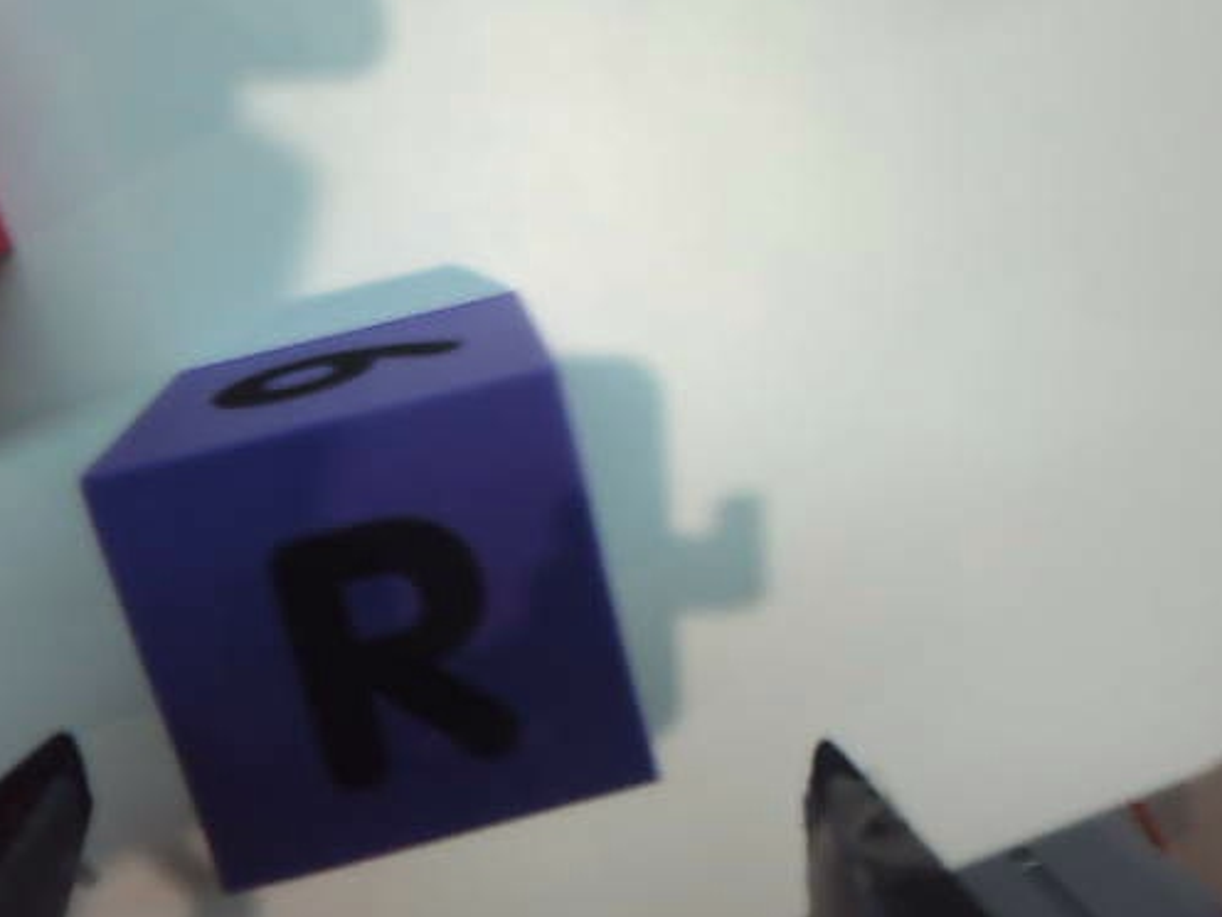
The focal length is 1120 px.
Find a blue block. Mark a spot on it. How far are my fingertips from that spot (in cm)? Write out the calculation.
Where the fingertips would meet: at (441, 782), depth ≈ 9.5 cm
Blue block: at (351, 550), depth ≈ 11.8 cm
Ahead = object depth - fingertip depth = 11.8 - 9.5 = 2.3 cm
Right of the fingertips ≈ -1.2 cm
Down from the fingertips ≈ -1.5 cm
Distance = √(ahead² + right² + down²) = √(2.3² + (-1.2)² + (-1.5)²) = 3.0 cm
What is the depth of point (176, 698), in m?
0.119
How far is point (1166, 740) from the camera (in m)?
0.195
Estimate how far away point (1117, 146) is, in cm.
17.4
